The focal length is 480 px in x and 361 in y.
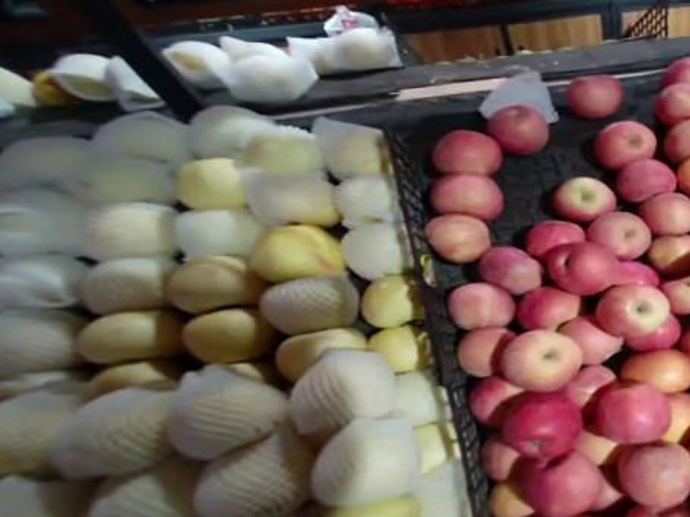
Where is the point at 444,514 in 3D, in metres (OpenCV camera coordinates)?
(0.080, 0.321, 0.463)

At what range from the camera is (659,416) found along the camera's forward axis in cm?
36.8

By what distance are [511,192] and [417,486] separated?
1.454 ft

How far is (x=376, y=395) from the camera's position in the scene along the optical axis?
1.616 ft

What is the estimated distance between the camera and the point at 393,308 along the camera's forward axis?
566 mm

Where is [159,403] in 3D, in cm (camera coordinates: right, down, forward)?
(-14.2, 16.8, 54.5)

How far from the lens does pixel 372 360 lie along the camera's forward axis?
20.50 inches

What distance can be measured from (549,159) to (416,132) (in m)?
0.194

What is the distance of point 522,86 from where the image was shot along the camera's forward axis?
25.59 inches

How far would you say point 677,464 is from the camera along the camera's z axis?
353 mm

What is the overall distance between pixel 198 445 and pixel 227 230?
0.944ft

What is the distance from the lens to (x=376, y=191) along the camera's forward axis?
23.35 inches

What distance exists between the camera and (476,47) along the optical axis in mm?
2633

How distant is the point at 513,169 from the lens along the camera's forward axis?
60.7 centimetres

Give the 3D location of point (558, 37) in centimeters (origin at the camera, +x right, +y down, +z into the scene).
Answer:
(111.6, -172.6, 268.3)

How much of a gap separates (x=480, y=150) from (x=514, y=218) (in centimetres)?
11.5

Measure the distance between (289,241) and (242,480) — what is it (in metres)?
0.296
